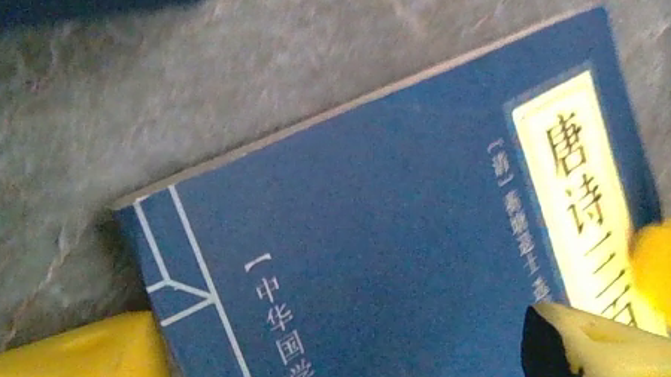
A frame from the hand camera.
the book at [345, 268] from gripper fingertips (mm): 14
